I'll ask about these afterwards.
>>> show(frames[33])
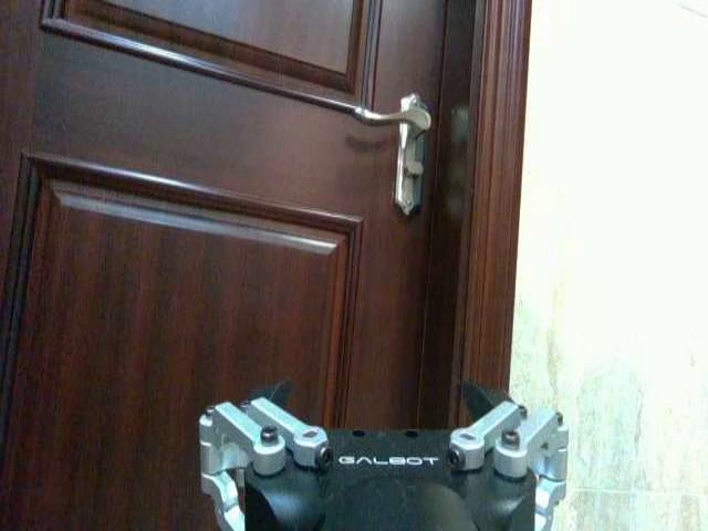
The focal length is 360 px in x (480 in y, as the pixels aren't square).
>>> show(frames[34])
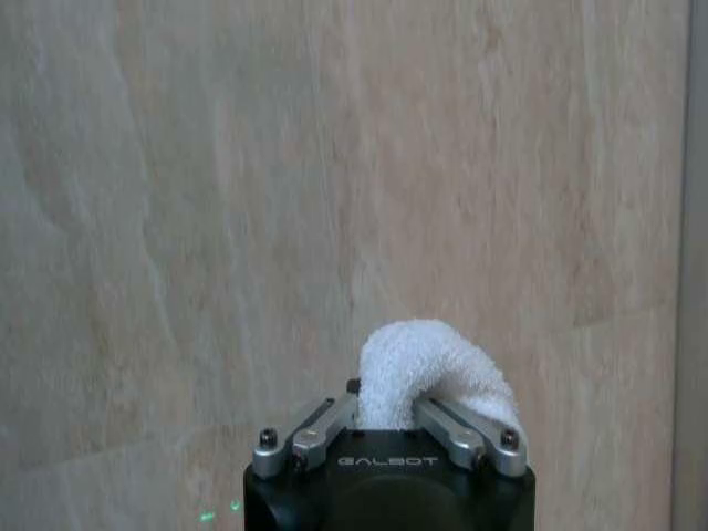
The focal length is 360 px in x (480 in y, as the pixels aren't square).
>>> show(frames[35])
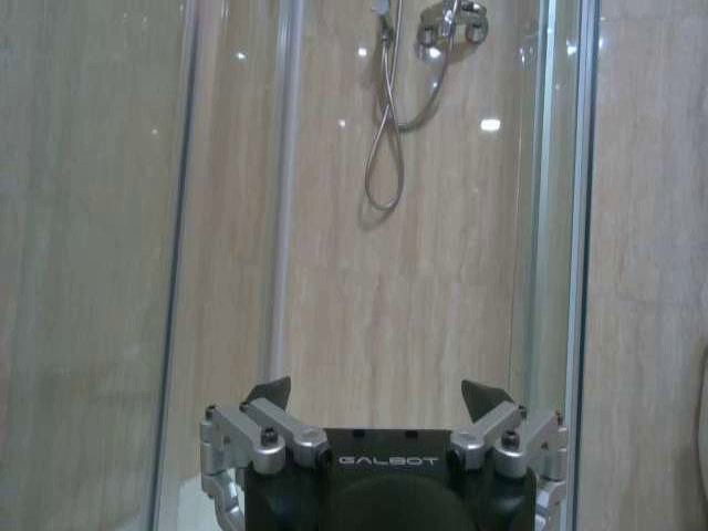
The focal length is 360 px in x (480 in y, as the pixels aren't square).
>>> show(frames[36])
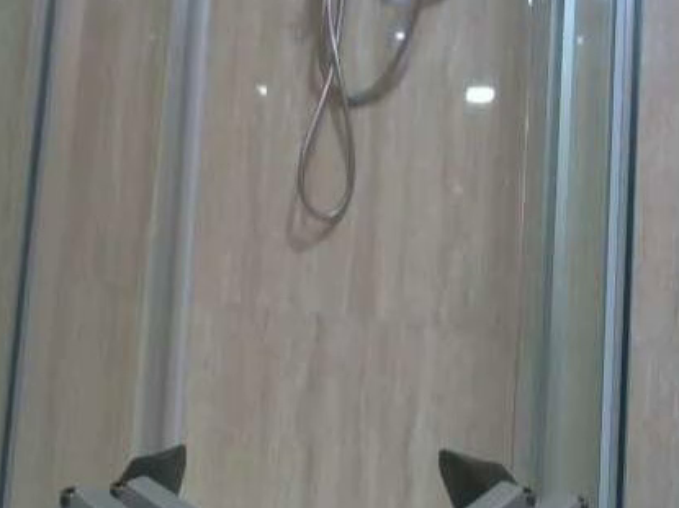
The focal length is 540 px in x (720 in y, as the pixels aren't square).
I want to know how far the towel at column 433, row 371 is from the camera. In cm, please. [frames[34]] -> 15.9 cm
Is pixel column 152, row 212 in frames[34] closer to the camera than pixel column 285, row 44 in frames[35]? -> yes
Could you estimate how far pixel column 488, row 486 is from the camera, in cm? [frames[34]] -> 11.9 cm
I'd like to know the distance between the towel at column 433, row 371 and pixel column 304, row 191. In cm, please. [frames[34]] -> 10.3 cm
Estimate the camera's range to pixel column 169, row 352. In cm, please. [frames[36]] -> 107.2 cm
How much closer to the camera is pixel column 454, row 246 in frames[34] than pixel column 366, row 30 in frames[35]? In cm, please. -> 91.7 cm
